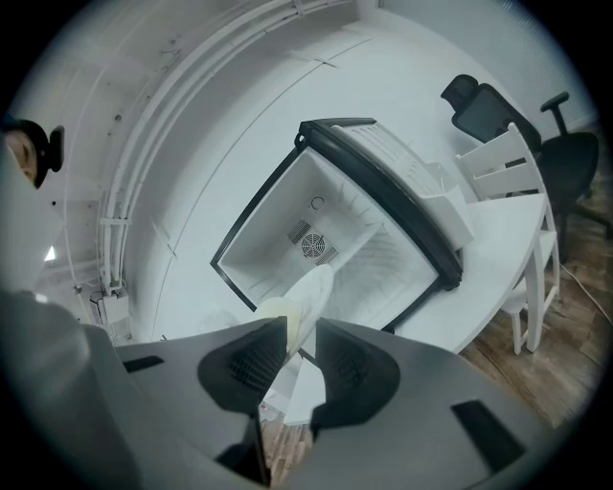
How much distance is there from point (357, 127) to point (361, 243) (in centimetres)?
32.6

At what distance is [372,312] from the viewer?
0.353 m

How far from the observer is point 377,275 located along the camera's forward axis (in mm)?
468

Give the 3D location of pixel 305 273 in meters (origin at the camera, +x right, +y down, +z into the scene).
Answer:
(0.007, 0.099, 0.529)

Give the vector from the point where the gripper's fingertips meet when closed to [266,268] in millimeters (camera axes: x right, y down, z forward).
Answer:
(-126, 27, 409)

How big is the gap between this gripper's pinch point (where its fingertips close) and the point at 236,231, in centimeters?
29.2

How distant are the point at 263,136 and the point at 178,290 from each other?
5.978 ft

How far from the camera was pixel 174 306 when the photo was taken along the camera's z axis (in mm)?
1391

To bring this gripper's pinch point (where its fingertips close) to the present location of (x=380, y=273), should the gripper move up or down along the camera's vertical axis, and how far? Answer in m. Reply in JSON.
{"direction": "down", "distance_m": 0.040}

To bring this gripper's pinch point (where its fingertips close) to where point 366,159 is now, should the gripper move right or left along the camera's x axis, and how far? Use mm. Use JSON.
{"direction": "right", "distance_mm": 119}

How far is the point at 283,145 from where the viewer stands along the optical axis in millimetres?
948

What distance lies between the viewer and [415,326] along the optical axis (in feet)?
0.839

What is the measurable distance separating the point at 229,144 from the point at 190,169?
0.534m

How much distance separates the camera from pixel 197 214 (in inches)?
45.97

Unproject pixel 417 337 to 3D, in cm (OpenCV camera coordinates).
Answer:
(24.3, 19.4, 23.2)

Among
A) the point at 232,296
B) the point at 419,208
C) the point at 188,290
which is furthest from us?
the point at 188,290

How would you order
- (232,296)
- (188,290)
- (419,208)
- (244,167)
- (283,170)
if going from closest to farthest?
(419,208)
(283,170)
(244,167)
(232,296)
(188,290)

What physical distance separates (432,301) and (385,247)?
0.230 m

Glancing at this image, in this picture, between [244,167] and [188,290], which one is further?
[188,290]

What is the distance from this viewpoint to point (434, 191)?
0.331 meters

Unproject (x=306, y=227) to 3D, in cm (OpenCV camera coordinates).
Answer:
(1.3, -6.8, 50.9)

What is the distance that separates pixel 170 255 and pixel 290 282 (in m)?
1.671

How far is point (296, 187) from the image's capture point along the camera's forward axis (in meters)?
0.373

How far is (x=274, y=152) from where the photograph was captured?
965 millimetres

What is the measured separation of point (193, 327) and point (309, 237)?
184.7 cm

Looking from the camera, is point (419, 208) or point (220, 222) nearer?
point (419, 208)

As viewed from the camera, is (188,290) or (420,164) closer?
(420,164)
